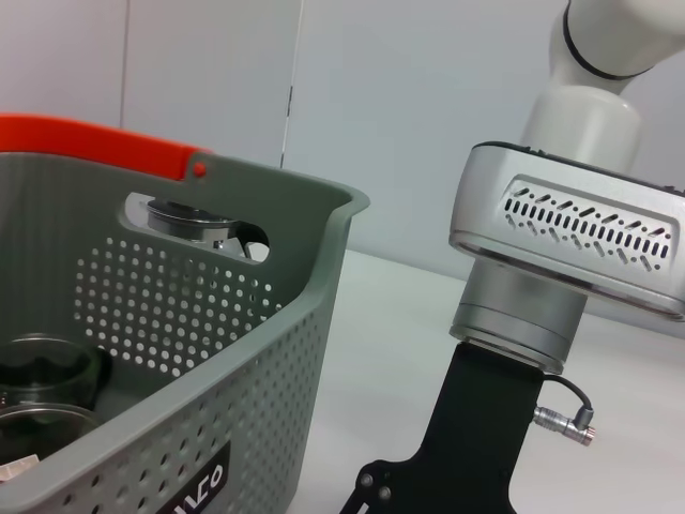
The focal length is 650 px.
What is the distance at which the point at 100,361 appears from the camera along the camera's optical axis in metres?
0.44

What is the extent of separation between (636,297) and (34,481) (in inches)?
8.57

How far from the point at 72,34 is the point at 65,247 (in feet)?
0.59

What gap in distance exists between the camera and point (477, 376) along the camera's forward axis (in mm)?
299

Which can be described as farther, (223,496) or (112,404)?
(112,404)

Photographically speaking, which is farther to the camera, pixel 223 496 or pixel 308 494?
pixel 308 494

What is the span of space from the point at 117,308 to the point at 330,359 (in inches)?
8.27

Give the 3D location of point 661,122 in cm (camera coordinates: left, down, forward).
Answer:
(-38.1, -16.1, 76.8)

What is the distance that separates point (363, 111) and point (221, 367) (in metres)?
0.72

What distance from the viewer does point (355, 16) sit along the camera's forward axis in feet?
2.84

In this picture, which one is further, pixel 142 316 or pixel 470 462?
pixel 142 316

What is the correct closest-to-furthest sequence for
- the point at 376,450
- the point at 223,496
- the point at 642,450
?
1. the point at 223,496
2. the point at 376,450
3. the point at 642,450

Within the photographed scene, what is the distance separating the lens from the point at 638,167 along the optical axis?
787 mm

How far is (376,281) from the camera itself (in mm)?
822

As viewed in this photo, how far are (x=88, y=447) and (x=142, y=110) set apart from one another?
0.50m

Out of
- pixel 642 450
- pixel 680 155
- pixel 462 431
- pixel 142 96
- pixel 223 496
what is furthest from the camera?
pixel 680 155

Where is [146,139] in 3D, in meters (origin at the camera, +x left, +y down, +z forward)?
(0.122, -0.078, 0.424)

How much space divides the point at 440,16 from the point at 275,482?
0.67 metres

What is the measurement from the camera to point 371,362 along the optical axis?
600mm

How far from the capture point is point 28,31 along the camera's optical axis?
472mm

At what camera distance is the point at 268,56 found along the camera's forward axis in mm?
829

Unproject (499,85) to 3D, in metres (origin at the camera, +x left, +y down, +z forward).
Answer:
(-0.204, -0.219, 0.818)

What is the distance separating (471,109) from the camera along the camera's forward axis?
83.8cm
